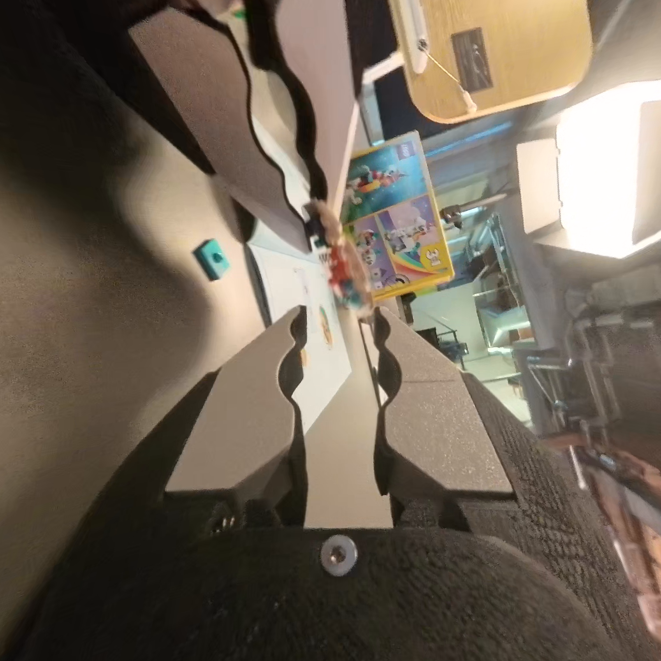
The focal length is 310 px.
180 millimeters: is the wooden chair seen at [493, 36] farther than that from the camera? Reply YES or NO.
YES.
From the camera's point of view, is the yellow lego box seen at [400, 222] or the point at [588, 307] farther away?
The point at [588, 307].
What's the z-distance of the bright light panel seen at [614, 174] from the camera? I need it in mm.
430 millimeters.
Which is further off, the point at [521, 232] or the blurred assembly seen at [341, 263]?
The point at [521, 232].
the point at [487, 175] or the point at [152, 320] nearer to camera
The point at [152, 320].
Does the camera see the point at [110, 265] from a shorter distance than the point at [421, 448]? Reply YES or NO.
NO.
